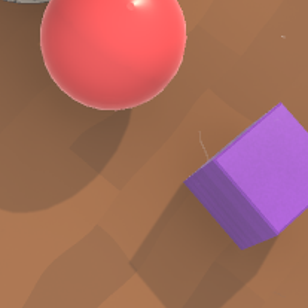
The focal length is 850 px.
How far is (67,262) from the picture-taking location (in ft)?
0.77

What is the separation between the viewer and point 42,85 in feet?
0.81

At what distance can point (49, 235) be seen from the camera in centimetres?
23.6

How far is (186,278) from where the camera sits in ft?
0.80

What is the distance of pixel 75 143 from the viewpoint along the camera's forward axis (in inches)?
9.64

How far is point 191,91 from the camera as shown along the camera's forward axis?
0.850 feet

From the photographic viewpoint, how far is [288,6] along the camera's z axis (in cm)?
27.6

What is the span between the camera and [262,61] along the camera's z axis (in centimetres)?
26.8

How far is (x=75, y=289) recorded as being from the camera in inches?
9.20
